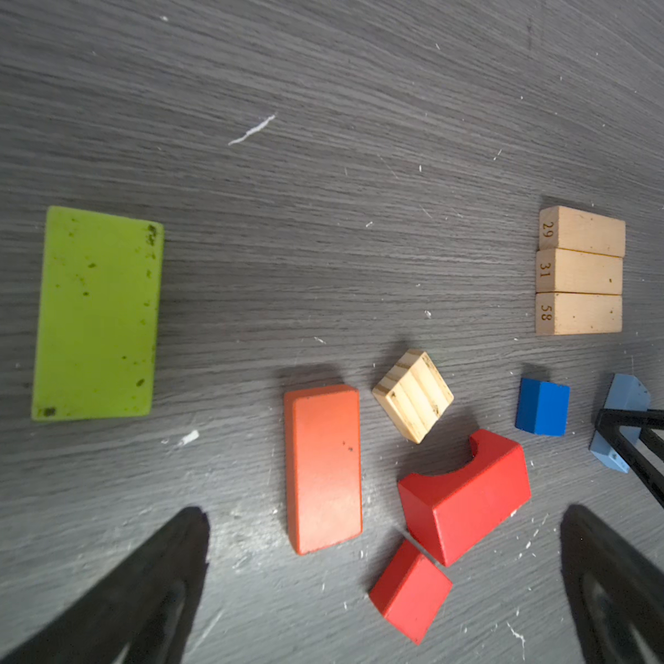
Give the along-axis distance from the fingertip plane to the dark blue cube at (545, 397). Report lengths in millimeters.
115
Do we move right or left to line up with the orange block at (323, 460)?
left
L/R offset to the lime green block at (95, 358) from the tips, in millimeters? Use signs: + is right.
-87
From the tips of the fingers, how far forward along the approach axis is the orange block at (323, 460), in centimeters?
4.9
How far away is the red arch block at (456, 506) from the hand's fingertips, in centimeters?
8.8
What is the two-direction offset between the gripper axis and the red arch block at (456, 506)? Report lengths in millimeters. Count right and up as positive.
(37, -60)
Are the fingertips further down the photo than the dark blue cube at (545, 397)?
yes
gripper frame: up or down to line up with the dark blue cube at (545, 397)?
down
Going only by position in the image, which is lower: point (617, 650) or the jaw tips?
point (617, 650)
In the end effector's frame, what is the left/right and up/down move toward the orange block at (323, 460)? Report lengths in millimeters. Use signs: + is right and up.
(-21, -29)
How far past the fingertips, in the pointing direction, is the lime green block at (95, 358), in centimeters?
3.7
